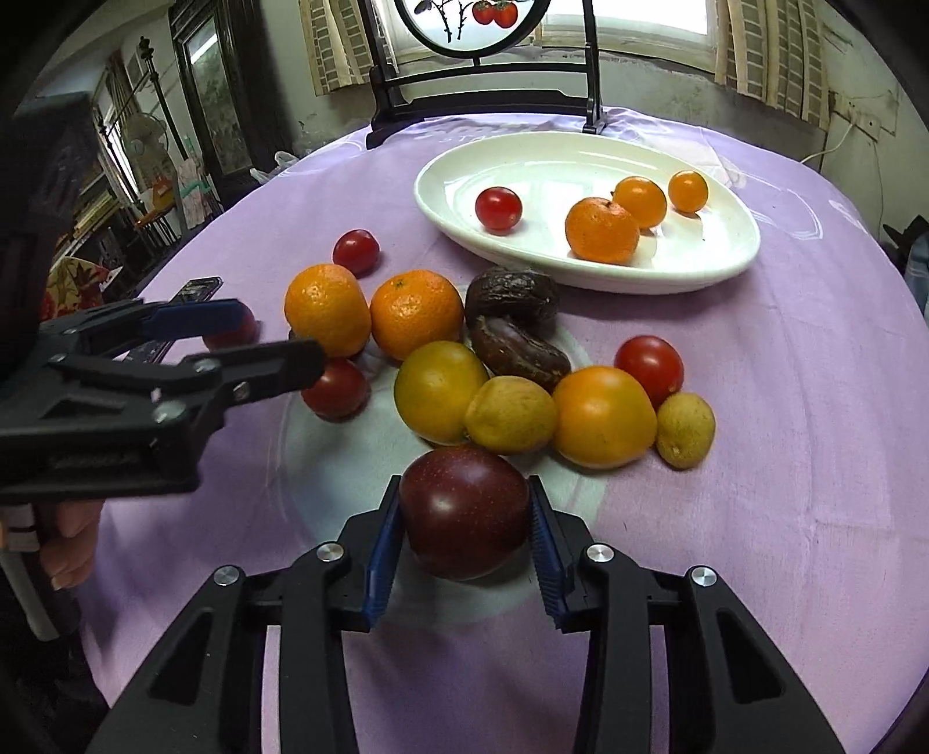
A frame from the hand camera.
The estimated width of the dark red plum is 4 cm.
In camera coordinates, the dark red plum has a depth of 9 cm.
